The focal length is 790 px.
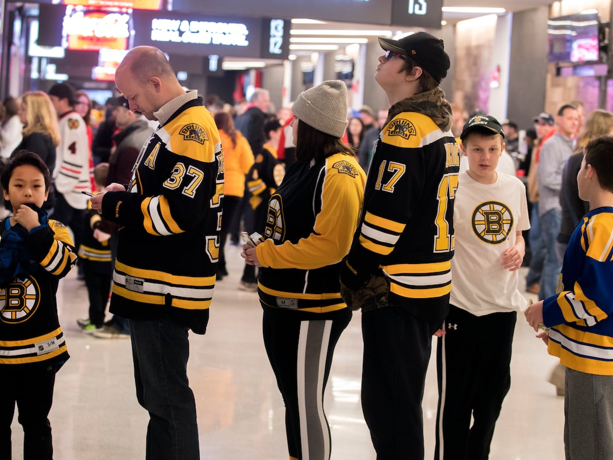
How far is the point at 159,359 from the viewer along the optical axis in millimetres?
2703

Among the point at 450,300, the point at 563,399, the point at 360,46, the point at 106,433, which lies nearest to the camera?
the point at 450,300

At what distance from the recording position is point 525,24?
557 inches

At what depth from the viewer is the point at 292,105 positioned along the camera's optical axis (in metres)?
2.97

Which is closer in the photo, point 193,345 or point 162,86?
point 162,86

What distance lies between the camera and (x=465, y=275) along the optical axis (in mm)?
3089

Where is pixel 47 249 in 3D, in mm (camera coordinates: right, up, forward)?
(-916, -67, 2759)

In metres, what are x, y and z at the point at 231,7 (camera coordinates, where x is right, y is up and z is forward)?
(-0.84, 2.49, 8.77)

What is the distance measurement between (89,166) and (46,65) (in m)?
15.8

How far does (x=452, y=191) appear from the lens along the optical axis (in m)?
2.68

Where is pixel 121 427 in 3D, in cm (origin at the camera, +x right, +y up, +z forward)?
(-93, -99, 391)

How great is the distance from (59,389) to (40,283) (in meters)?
1.81

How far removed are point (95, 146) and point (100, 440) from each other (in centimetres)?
390

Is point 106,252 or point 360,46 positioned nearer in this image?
point 106,252

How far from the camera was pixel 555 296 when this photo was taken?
9.19ft

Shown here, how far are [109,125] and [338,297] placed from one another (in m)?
4.64

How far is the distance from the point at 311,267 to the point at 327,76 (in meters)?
22.1

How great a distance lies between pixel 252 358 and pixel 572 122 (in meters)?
3.82

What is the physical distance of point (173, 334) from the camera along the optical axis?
2.71 metres

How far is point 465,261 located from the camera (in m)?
3.11

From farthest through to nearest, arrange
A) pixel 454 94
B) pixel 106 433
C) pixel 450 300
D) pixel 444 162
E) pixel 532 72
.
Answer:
1. pixel 454 94
2. pixel 532 72
3. pixel 106 433
4. pixel 450 300
5. pixel 444 162

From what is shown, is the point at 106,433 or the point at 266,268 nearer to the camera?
the point at 266,268

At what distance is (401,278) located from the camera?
8.41 feet
